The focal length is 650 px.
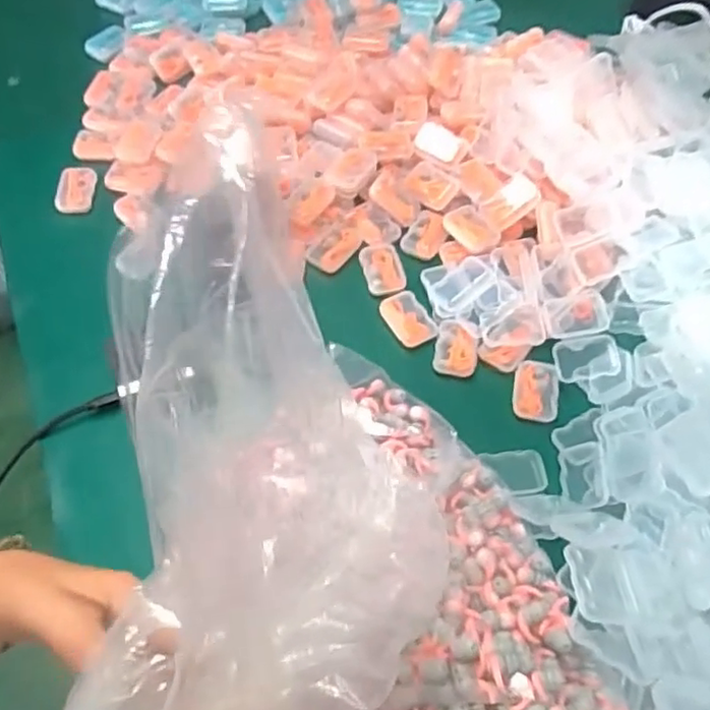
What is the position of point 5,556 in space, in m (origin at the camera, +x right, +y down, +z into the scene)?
(-0.185, 0.107, 0.333)

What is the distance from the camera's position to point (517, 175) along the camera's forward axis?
66.2 cm

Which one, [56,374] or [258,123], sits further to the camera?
[258,123]

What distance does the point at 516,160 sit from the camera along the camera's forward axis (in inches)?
26.33

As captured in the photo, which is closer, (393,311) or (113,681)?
(113,681)

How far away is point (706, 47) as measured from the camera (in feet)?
2.647

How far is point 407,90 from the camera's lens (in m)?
0.755

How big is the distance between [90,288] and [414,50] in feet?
1.444

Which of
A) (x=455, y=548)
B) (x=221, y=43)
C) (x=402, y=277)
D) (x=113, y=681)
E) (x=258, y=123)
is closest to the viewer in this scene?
(x=113, y=681)

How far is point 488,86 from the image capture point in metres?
0.718

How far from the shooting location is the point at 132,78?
80.6 cm

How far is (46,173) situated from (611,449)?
0.655 m

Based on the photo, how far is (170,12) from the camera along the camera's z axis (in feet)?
2.919

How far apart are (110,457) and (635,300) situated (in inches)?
19.25

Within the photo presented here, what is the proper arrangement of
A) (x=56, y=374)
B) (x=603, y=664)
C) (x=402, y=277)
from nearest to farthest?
(x=603, y=664) < (x=56, y=374) < (x=402, y=277)

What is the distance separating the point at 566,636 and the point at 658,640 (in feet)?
0.191

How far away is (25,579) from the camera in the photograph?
31.4cm

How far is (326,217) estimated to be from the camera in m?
0.674

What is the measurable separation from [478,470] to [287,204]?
0.337 metres

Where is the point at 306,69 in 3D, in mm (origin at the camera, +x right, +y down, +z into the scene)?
(-57, -329, 784)

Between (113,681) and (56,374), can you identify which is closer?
(113,681)

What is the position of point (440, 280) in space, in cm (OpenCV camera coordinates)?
(8.0, -6.9, 62.2)

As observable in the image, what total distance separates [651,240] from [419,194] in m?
0.227
